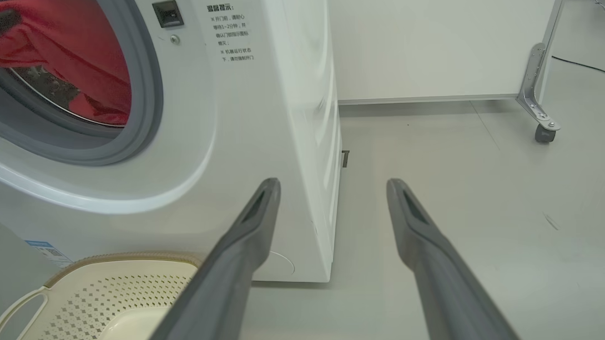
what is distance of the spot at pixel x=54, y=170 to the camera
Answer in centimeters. It's about 41.1 cm away.
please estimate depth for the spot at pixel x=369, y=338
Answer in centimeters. About 42.2 cm from the camera.
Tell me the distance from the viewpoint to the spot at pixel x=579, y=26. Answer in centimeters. Somewhere near 140.8 cm.
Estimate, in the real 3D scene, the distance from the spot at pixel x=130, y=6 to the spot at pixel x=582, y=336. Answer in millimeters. Around 713 mm.
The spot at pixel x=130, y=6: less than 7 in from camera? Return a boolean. false
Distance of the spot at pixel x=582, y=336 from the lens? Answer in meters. Roughly 0.361 m.
